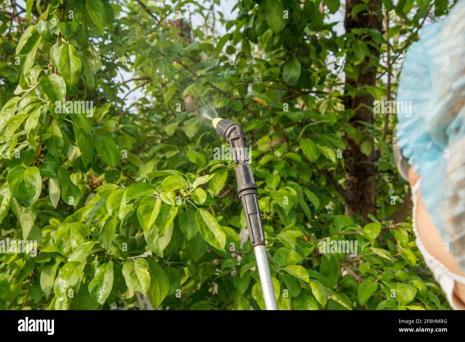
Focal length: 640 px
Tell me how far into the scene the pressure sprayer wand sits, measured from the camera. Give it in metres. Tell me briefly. Roughly 0.94m from the viewpoint.
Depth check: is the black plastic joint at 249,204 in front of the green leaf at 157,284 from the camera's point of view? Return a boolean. true
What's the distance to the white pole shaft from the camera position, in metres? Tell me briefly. That's 0.89m.
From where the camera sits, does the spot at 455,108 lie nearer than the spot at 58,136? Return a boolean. true
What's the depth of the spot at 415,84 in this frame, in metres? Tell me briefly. Approximately 0.75m.
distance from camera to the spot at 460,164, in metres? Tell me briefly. About 0.68m.
